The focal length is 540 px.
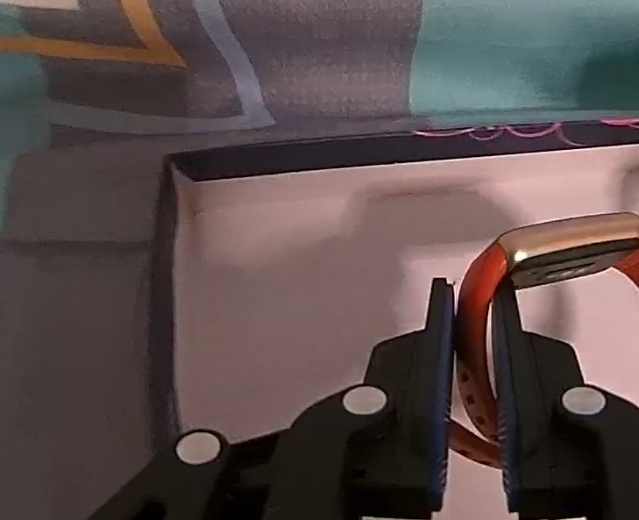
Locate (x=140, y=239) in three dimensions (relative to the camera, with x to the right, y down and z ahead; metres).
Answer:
(-0.062, -0.005, 0.178)

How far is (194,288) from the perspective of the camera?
16.6 centimetres

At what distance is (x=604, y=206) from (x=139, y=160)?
176 mm

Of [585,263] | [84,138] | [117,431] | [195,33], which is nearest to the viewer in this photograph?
[585,263]

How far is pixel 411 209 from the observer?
0.180m

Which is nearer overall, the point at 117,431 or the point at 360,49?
the point at 117,431

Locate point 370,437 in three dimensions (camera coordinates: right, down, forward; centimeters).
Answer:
(0.6, 2.6, 7.6)

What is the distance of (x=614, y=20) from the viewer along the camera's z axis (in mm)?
197

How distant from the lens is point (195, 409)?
0.153 m

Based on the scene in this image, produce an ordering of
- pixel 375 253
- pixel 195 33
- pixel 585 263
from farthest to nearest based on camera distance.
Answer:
pixel 195 33, pixel 375 253, pixel 585 263

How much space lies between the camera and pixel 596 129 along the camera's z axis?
16.6 cm

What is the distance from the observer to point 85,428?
151 millimetres

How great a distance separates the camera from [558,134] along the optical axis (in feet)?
0.544

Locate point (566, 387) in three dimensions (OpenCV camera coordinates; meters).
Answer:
(0.038, 0.022, 0.078)

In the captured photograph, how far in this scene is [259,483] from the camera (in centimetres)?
7.4

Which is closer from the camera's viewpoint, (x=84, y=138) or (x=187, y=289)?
(x=187, y=289)

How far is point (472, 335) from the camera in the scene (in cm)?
10.8

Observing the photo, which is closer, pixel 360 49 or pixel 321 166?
pixel 321 166

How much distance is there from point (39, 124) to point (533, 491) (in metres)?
0.236

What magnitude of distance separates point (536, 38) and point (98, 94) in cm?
19.7

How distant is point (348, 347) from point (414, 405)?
0.264ft

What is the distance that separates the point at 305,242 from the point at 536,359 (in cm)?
10.2

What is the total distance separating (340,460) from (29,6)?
0.209 metres
